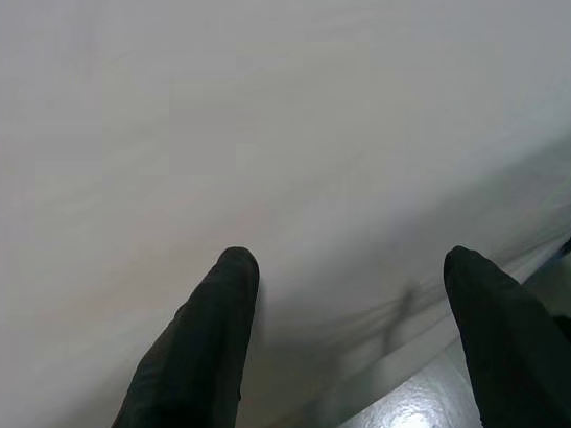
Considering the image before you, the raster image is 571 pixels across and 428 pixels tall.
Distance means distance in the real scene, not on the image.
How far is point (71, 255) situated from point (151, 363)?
0.075 meters

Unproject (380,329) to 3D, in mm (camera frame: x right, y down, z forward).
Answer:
(34, 41, 149)

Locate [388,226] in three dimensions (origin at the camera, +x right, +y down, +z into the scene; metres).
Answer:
(0.033, 0.004, 0.134)

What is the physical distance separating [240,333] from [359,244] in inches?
2.39

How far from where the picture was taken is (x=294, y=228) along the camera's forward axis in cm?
13.4

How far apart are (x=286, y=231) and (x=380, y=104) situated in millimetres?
58

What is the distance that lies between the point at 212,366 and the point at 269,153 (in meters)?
0.085

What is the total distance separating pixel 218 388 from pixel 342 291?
0.227ft

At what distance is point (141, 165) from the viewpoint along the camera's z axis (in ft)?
0.467

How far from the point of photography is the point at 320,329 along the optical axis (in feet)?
0.441

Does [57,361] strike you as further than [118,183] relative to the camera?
No

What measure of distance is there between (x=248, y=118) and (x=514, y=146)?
0.303 ft

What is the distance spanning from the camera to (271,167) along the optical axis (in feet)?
0.450

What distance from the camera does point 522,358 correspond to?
2.55 inches

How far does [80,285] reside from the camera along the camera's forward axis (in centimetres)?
12.2

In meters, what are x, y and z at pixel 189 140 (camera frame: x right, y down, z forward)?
(-0.032, -0.025, 0.146)

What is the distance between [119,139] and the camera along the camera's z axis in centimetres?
14.9

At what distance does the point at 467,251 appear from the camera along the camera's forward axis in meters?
0.106

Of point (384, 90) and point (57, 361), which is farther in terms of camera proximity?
point (384, 90)

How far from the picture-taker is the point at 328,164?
0.460ft

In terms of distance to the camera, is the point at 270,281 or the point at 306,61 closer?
the point at 270,281
